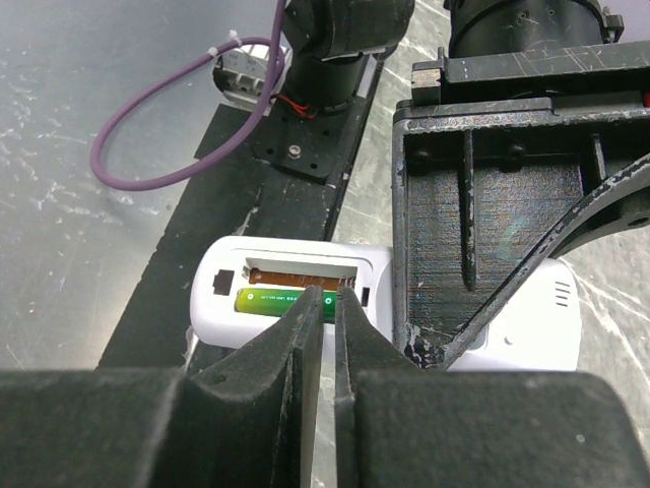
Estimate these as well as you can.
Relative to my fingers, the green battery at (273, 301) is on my left.
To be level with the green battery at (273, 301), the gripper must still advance 0.2 inches.
